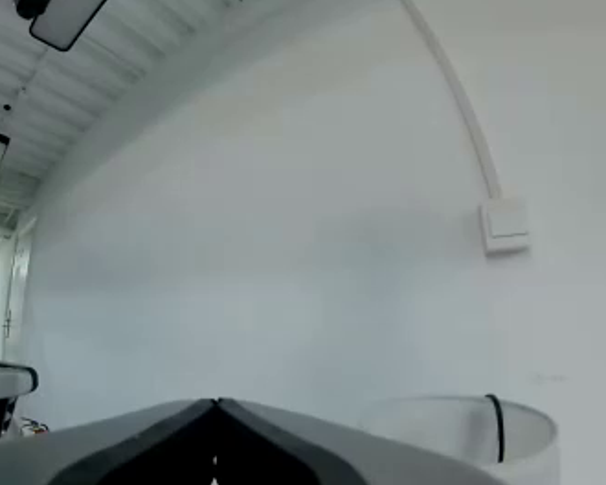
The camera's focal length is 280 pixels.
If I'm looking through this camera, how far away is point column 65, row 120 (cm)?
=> 147.6 centimetres
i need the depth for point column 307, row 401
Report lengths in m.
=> 0.570 metres
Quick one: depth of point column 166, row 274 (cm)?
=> 85.5 centimetres
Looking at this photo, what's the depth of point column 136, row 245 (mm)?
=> 970 millimetres
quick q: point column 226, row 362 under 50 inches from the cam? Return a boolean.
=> true
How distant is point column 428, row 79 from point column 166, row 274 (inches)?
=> 36.9 inches
